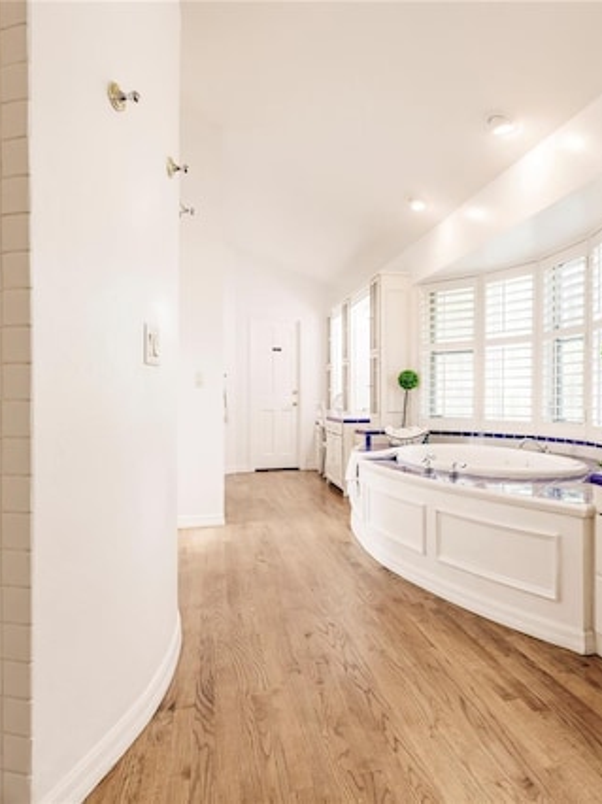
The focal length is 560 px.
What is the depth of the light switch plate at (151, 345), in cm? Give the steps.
Endpoints: (151, 324), (151, 366)
True span ≈ 13.9 cm
Span in the image = 366 - 324 = 42 px
Distance from the camera = focal length * true span / span in the image = 560 * 13.9 / 42 = 185.3 cm
